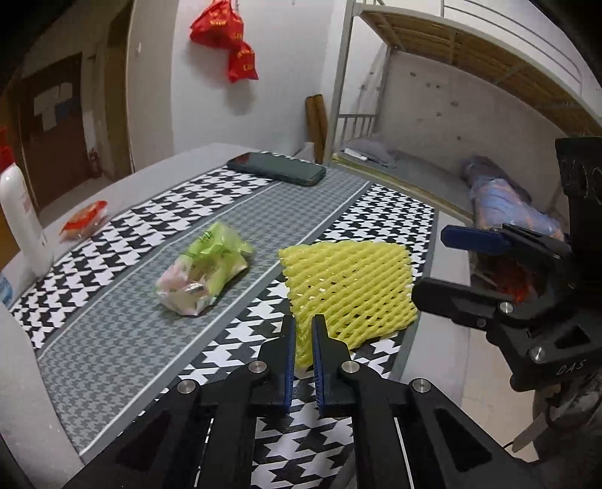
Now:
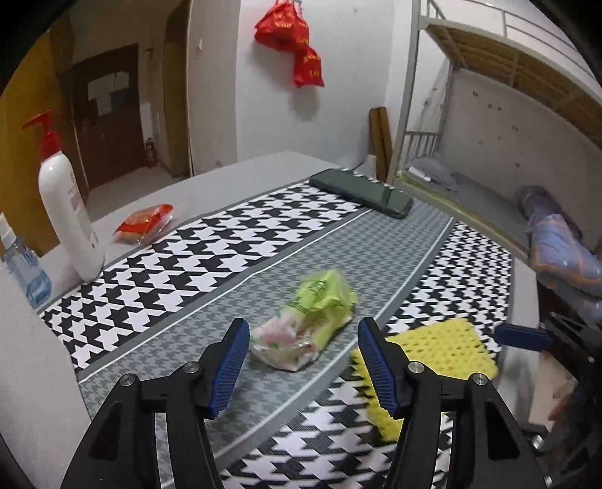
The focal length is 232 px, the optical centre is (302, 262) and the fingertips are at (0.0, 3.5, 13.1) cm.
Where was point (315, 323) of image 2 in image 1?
[208, 270]
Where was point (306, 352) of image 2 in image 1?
[201, 295]
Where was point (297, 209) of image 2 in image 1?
[212, 189]
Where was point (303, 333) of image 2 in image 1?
[198, 280]
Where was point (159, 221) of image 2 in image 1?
[95, 216]
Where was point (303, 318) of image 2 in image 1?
[193, 263]
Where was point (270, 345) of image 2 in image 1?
[169, 291]
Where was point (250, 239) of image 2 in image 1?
[169, 218]
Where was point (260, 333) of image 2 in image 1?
[160, 280]
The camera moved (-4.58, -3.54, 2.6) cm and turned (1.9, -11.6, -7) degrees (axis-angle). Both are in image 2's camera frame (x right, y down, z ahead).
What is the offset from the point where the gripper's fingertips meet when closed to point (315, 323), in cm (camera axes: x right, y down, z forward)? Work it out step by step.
Match in image 1: (208, 270)
Lens distortion: too large to triangulate
Estimated depth ~ 14.8 cm
Right of the camera = (x - centre x) * depth / focal length = (315 - 302) * 14.8 / 232 = 0.8 cm
Down from the camera = (y - centre y) * depth / focal length = (323 - 262) * 14.8 / 232 = 3.9 cm
From the fingertips = (right, down, depth) - fingertips = (0.8, 3.9, 14.8) - (0.0, 3.5, 13.1) = (0.8, 0.4, 1.7) cm
Is that point where the fingertips would close? no
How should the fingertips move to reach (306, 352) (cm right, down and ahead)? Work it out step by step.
Match in image 1: (201, 295)
Lens distortion: small
Without the rotation = (201, 295) rotated by (-1.9, 11.6, 7) degrees = (249, 291)
Disparity in y = 291 - 352 = -61 px
Pixels from centre = 291 - 262 = 29 px
Depth = (focal length * move down - pixels from centre * move ahead) / disparity = (232 * (-3.54) - 29 * 2.6) / (-61) = (-821.28 - 75.4) / (-61) = -896.68 / (-61) = 14.7 cm
Right of the camera ~ 0.2 cm
Down from the camera ~ 6.1 cm
From the fingertips = (right, down, depth) - fingertips = (0.2, 6.1, 14.7) - (0.0, 3.5, 13.1) = (0.2, 2.6, 1.6) cm
Is that point where the fingertips would close? no
